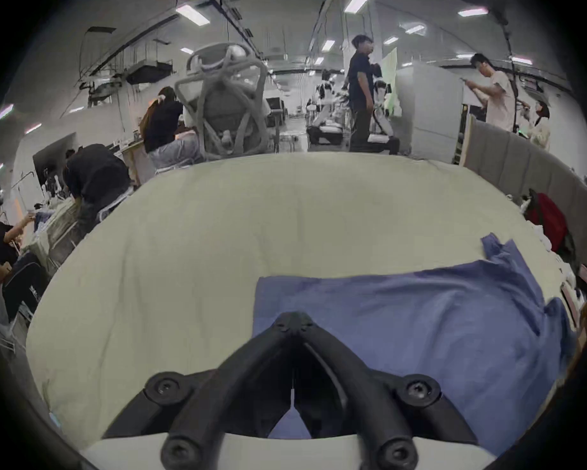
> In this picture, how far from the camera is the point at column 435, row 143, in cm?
218.5 cm
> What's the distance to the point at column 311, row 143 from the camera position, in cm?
323.4 cm
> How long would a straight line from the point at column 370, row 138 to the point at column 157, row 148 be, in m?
2.692 m
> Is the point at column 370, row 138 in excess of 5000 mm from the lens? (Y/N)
N
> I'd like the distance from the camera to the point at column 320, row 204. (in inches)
16.3 in
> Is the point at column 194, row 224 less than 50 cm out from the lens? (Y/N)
Y
